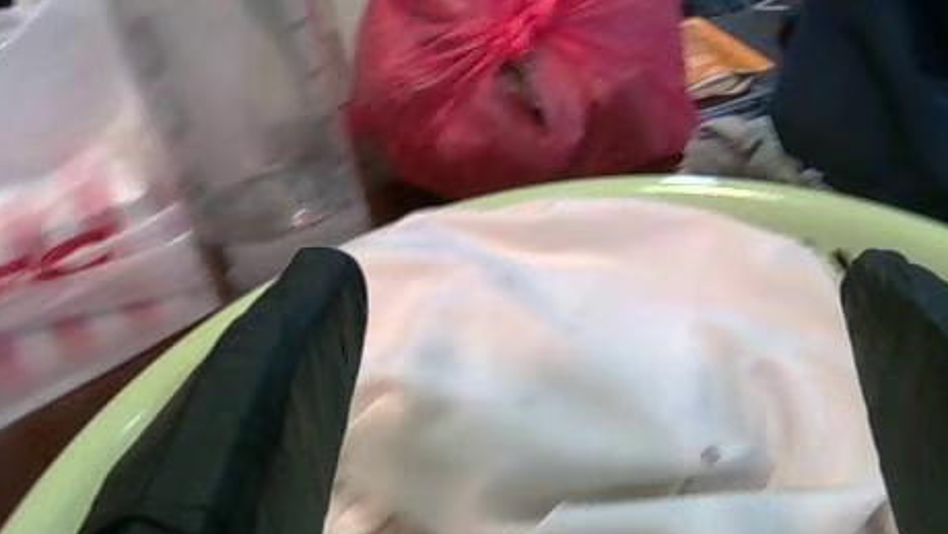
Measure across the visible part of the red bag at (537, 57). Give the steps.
True size ≈ 15.7 cm
Opposite edges: (354, 82), (681, 39)
Size in pixels = √((681 − 354)² + (82 − 39)²) = 330 px
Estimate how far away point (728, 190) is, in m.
0.246
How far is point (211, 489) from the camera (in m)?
0.065
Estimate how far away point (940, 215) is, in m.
0.249
